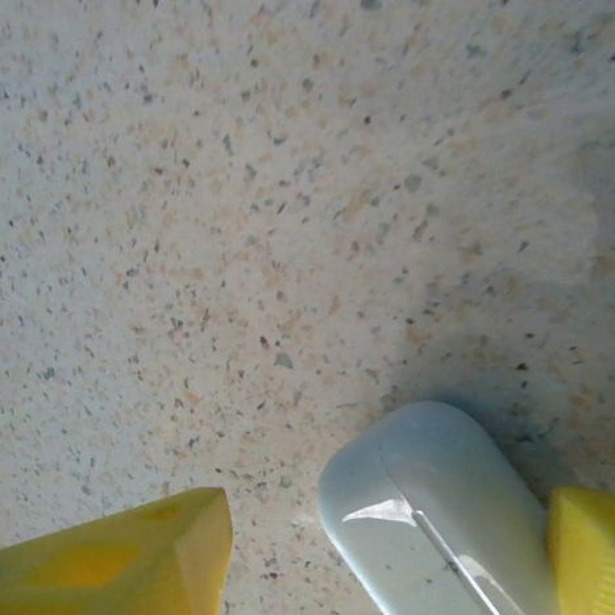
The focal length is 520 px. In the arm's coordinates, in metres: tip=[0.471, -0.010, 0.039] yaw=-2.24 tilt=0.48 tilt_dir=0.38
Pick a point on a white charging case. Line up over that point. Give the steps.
White charging case: at (437, 527)
Spot straight below the gripper: (398, 498)
Error right in the picture ≈ 0.008 m
Error up in the picture ≈ -0.004 m
Picture right, in the arm's axes = (cos(yaw), sin(yaw)) = (cos(-2.24), sin(-2.24)) = (-0.620, -0.784)
Picture up, in the arm's axes = (-sin(yaw), cos(yaw)) = (0.784, -0.620)
Move = error right × picture right + error up × picture up = 0.008 × (-0.620, -0.784) + (-0.004) × (0.784, -0.620) = (-0.008, -0.004) m
New position = tip + move = (0.471, -0.010) + (-0.008, -0.004) = (0.463, -0.014) m
Length of the move = √((-0.008)² + (-0.004)²) = 0.009 m
Lined up before the move (within 0.02 m)? 0.009 < 0.02, so yes
